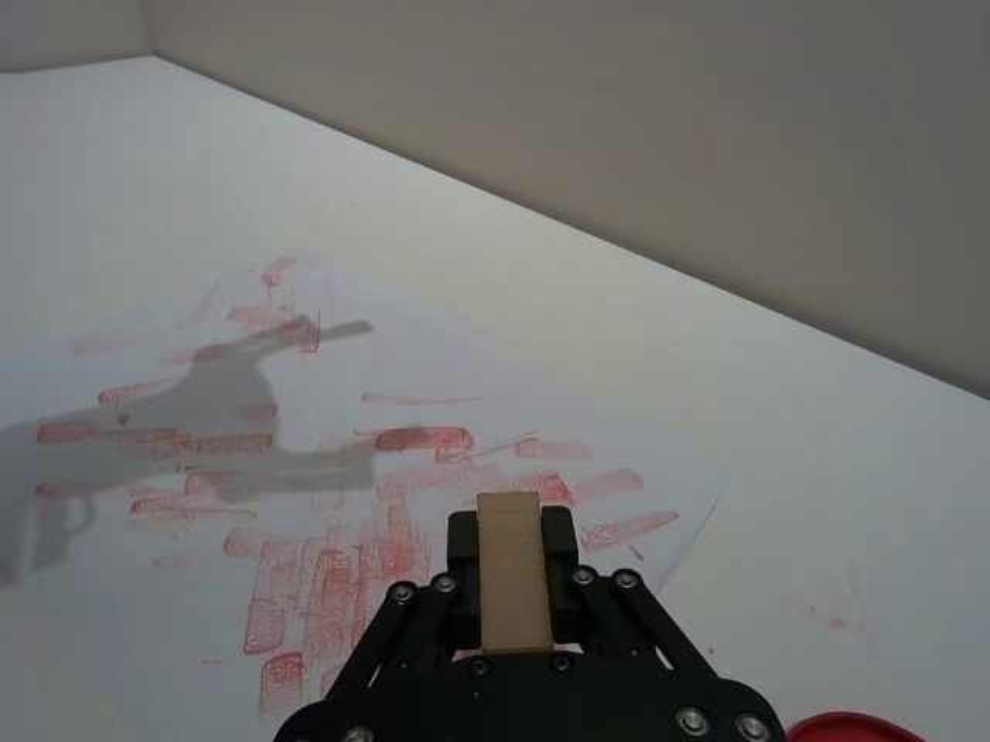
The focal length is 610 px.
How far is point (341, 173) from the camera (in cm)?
47.0
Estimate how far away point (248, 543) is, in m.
0.217
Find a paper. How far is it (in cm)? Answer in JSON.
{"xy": [245, 456], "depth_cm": 24.8}
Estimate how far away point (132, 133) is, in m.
0.501
